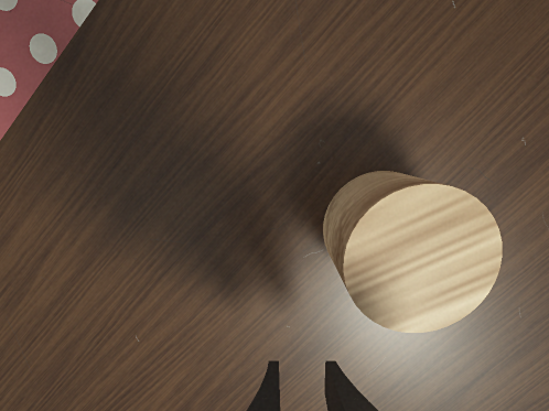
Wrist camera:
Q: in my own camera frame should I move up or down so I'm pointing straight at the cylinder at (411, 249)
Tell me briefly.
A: Head up to aim at the cylinder at (411, 249).
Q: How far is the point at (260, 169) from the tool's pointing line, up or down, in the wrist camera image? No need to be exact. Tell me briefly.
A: 76 millimetres up in the tool frame.
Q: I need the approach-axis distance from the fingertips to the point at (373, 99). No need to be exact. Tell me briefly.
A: That'd be 27 millimetres.
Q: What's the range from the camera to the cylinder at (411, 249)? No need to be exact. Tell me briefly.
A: It's 110 millimetres away.
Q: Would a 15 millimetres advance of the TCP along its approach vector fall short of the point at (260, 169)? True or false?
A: true
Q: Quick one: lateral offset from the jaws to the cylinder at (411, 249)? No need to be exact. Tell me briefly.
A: 31 millimetres to the right, roughly.
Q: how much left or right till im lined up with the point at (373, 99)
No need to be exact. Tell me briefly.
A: I'd say 28 millimetres to the right.
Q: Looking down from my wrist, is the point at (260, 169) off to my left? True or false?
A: true
